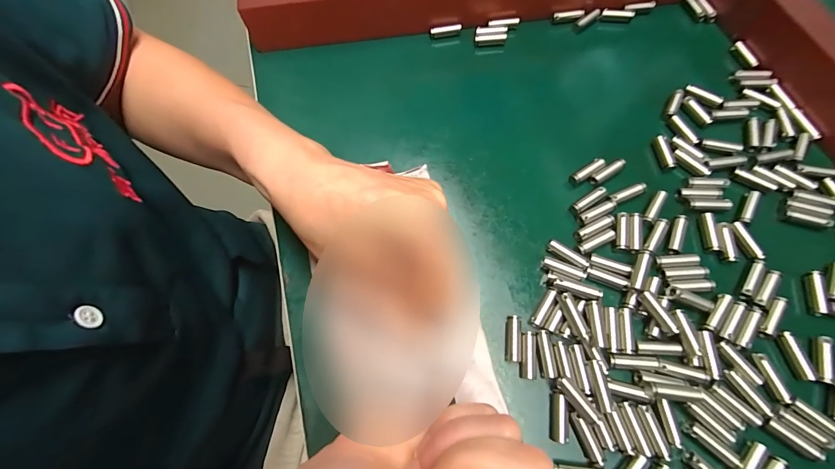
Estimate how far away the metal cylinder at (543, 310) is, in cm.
20.4
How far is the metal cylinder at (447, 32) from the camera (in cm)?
29.6
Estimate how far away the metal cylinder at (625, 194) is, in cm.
23.2
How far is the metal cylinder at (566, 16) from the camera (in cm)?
30.0
